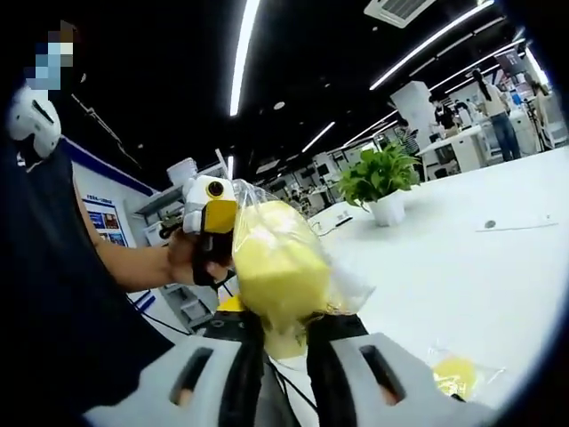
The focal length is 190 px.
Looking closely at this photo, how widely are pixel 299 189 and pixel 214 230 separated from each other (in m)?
5.907

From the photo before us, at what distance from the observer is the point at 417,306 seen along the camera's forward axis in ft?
0.856

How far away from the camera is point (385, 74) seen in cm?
277.2

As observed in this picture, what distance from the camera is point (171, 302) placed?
187.8 cm

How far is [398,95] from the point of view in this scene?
4003 mm

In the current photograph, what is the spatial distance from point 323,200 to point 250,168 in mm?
2524

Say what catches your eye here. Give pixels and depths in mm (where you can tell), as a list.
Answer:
- yellow silicone block (274, 267)
- white table (471, 267)
- potted plant (380, 185): 644 mm

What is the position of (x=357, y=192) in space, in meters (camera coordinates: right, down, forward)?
(0.294, -0.071, 0.726)

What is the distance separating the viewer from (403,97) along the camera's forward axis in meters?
3.906

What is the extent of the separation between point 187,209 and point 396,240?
61.8 centimetres

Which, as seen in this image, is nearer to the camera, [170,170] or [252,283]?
[252,283]

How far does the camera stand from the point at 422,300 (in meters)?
0.266

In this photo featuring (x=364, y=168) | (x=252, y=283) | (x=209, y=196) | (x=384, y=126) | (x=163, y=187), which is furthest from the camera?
(x=384, y=126)

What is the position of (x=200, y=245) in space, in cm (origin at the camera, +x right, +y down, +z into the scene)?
(-10.4, 4.3, 20.9)

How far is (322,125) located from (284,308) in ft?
18.910

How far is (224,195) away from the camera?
0.249 meters

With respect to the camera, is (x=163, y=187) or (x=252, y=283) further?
(x=163, y=187)

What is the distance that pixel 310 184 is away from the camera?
6033mm
